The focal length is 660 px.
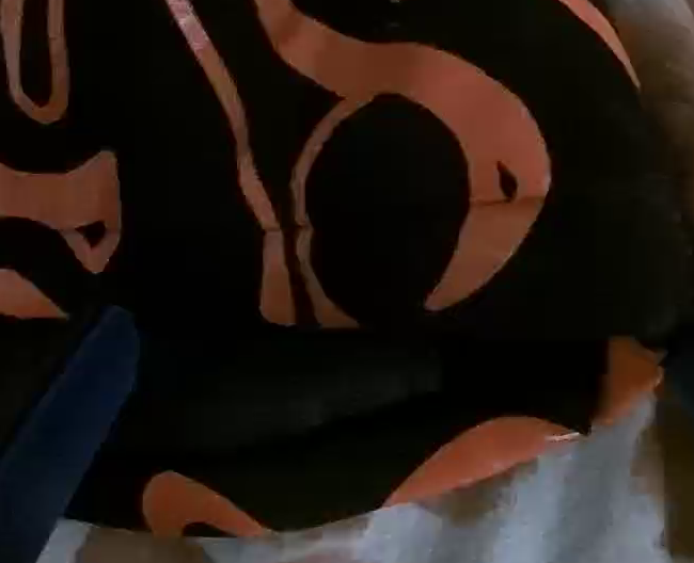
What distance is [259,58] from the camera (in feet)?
0.441

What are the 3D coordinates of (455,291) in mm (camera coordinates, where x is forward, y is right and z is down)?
(112, 18, 2)

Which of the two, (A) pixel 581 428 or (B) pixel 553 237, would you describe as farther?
(A) pixel 581 428

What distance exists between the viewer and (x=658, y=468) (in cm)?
13.0

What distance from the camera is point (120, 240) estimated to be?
0.150 meters

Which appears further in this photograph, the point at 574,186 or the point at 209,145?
the point at 209,145

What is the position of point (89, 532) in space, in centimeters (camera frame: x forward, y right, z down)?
(17.4, -7.6, 7.8)

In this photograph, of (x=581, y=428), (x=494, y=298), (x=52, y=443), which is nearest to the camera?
(x=52, y=443)

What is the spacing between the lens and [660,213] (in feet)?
0.326

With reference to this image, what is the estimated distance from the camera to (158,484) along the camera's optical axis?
154 mm

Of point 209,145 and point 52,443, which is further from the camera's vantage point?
point 209,145

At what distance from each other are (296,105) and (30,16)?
0.266ft

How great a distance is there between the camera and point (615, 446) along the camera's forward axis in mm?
133

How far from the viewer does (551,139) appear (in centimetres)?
10.2

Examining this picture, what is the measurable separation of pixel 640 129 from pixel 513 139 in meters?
0.022

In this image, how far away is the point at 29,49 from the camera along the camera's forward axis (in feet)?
0.491

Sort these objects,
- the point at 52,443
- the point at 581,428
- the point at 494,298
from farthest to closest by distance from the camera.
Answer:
the point at 581,428
the point at 494,298
the point at 52,443

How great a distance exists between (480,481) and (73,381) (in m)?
0.091

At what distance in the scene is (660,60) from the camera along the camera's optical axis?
0.123 metres

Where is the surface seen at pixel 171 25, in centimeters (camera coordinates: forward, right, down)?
(13.9, -4.2, -5.7)

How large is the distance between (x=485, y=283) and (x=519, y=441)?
4.7 cm

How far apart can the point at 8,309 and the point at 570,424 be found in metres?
0.144

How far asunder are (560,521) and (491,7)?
0.111 m
